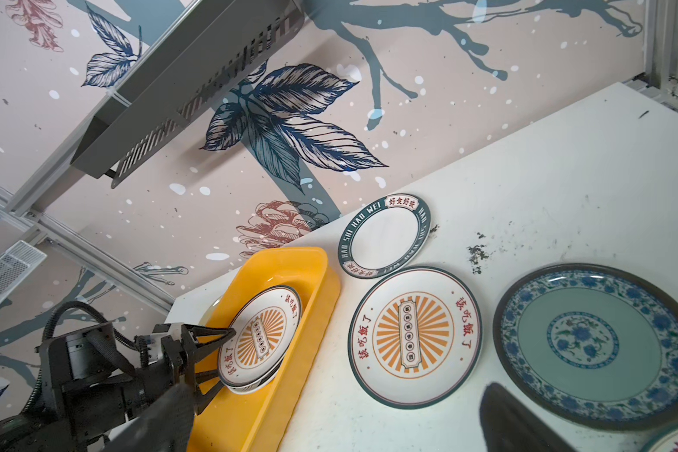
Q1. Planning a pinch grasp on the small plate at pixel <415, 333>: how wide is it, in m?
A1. I'd put it at 0.174 m.

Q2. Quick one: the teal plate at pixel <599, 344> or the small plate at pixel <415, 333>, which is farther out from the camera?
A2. The small plate is deeper.

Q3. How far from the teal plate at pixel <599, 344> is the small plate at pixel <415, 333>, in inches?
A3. Straight line: 7.2 in.

